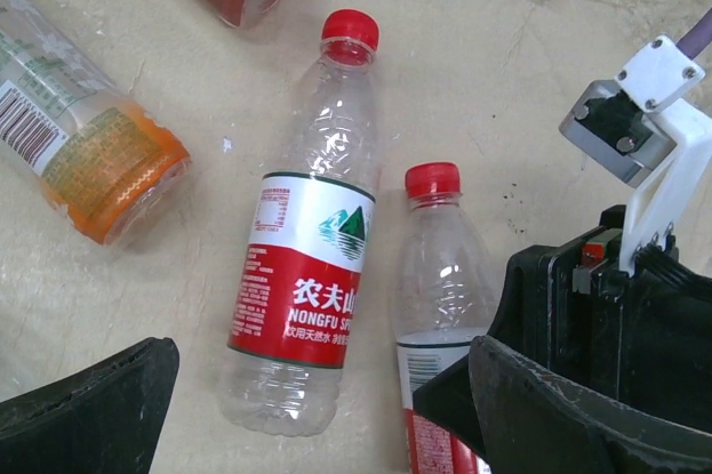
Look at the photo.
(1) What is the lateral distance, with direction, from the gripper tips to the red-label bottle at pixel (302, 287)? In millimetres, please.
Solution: 13 mm left
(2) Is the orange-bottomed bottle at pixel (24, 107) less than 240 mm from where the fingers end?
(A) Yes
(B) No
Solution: (A) Yes
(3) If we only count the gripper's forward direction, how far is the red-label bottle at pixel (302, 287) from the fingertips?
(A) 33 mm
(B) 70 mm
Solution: (B) 70 mm
